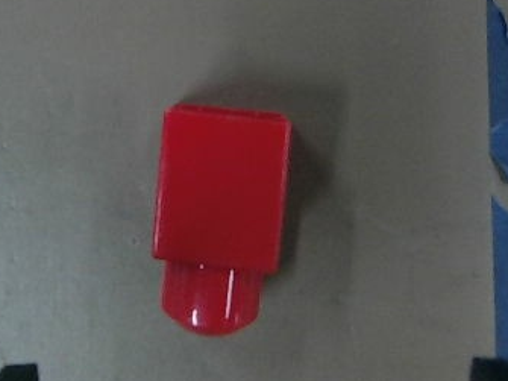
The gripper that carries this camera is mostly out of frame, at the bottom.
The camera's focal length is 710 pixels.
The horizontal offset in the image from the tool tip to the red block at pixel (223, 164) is 0.6 cm left.
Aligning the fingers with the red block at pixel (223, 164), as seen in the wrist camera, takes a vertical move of 4.6 cm up.
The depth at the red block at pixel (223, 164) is 17.0 cm.
